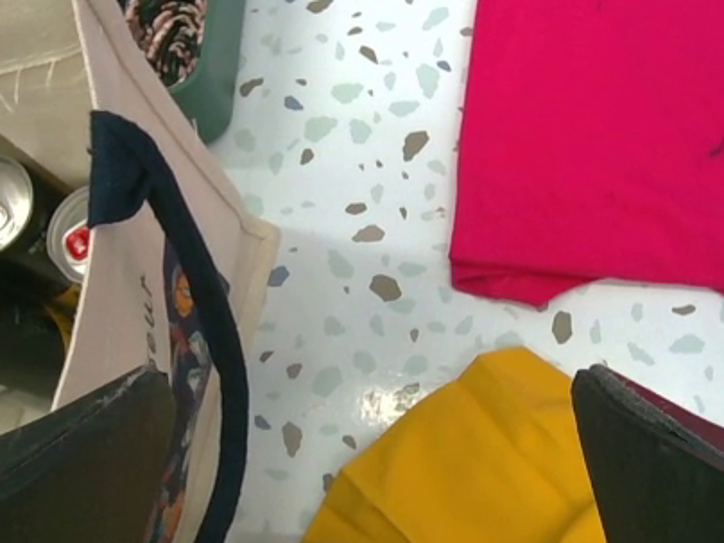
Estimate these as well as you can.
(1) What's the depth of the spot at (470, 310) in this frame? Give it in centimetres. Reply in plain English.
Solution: That's 44.2 cm.
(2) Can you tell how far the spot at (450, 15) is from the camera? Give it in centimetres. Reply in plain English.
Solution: Close to 50.9 cm.
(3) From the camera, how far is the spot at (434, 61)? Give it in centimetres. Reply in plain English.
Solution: Roughly 49.8 cm from the viewpoint.
